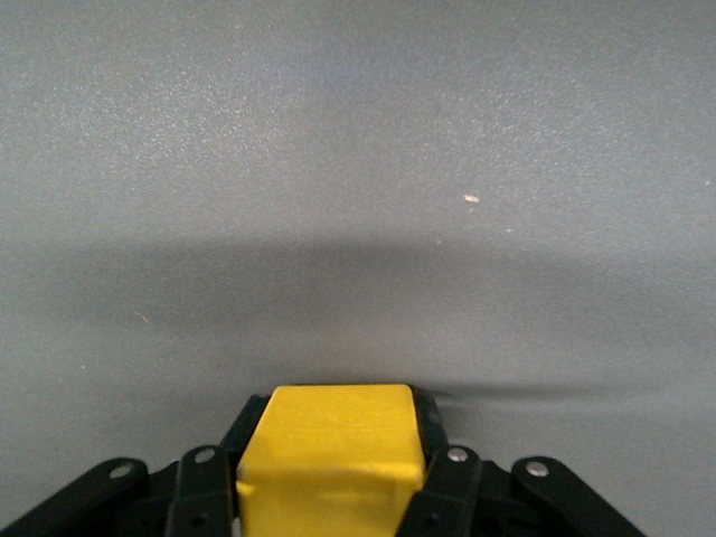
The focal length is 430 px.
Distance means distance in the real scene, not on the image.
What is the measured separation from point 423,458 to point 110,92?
0.15 m

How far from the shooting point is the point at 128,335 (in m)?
0.16

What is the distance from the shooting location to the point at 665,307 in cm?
14.4

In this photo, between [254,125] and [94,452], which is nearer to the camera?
[254,125]

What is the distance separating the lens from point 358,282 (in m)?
0.15

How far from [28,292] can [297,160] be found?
0.11m

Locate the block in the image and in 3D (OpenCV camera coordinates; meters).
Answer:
(329, 459), at (-0.008, 0.046, 0.106)

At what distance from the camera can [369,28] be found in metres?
0.14

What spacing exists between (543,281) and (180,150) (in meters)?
0.13

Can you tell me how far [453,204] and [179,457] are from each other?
13.8 centimetres

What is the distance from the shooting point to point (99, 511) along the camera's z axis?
0.313 ft

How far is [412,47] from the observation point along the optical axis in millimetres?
136

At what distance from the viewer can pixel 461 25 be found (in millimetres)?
134

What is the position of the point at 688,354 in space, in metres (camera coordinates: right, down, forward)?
(0.111, 0.029, 0.146)

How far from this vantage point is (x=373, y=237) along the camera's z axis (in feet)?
0.48

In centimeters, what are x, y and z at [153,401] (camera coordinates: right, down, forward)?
(-7.7, 4.9, 16.1)
